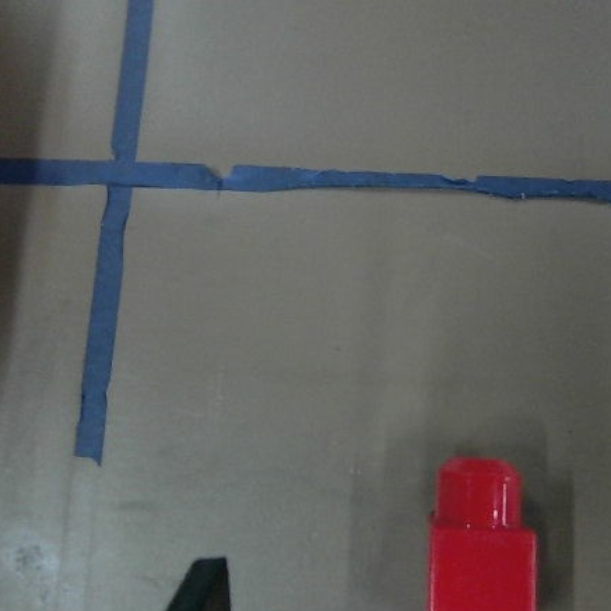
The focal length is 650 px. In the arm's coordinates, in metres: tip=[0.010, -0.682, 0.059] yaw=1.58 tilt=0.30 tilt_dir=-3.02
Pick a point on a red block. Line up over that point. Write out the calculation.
Red block: pixel (480, 541)
Spot straight below the gripper: (418, 538)
Gap right in the picture ≈ 0.017 m
Gap up in the picture ≈ 0.003 m
Picture right, in the arm's axes = (cos(yaw), sin(yaw)) = (cos(1.58), sin(1.58)) = (-0.009, 1.000)
Picture up, in the arm's axes = (-sin(yaw), cos(yaw)) = (-1.000, -0.009)
Move = gap right * picture right + gap up * picture up = 0.017 * (-0.009, 1.000) + 0.003 * (-1.000, -0.009) = (-0.003, 0.017) m
Goal = tip + move = (0.010, -0.682) + (-0.003, 0.017) = (0.007, -0.665) m
Length of the move = sqrt((-0.003)^2 + 0.017^2) = 0.017 m
Lined up already (within 0.02 m)? 0.017 < 0.02, so yes
